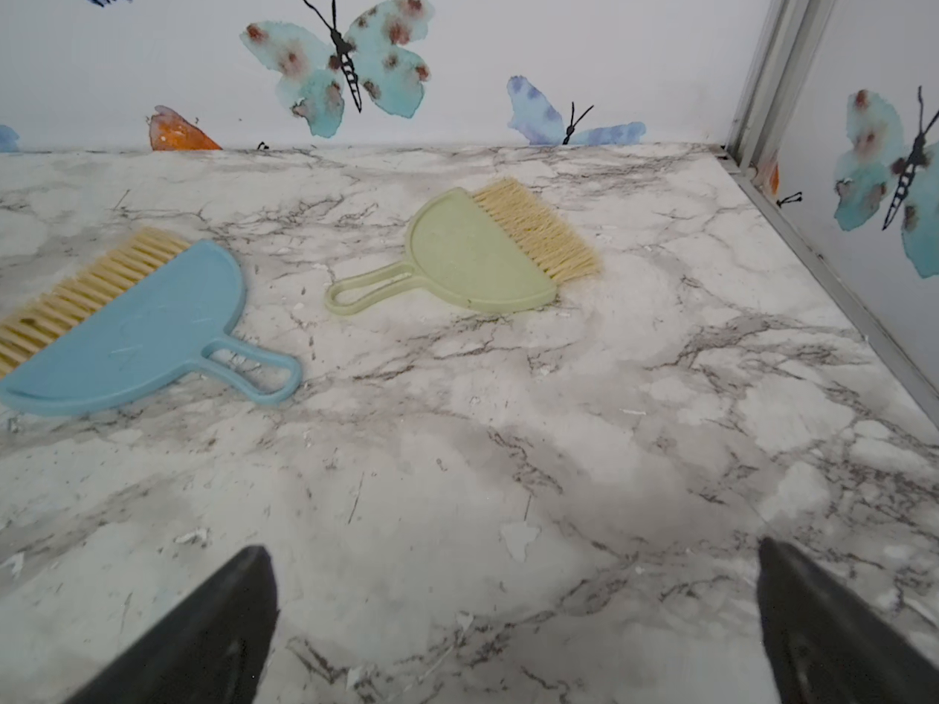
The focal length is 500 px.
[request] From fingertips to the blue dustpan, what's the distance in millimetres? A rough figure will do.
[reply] Something like 249 mm.
